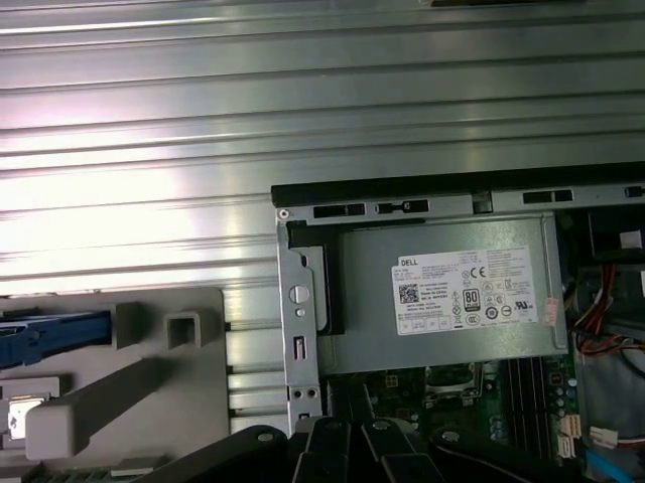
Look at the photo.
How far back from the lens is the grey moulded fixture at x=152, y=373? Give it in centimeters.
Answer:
35 centimeters
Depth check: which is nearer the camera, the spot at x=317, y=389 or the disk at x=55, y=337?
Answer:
the spot at x=317, y=389
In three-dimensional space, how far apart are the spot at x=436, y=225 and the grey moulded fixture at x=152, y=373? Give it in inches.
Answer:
11 inches
